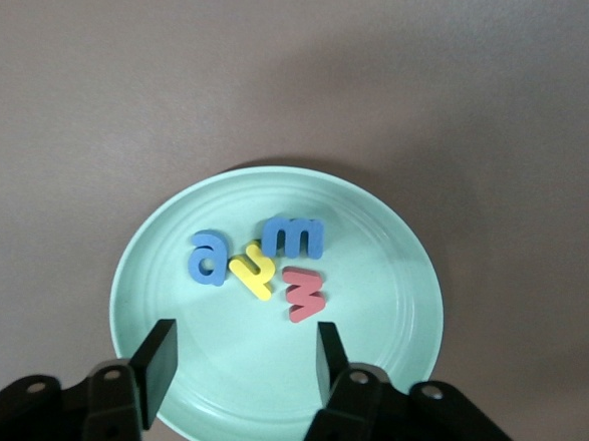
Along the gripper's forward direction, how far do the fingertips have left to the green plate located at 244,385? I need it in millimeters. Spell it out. ninety-seven millimetres
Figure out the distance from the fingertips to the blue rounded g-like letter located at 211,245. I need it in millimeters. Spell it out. eighty-six millimetres
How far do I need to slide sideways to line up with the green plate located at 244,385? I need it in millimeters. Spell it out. left: eight millimetres
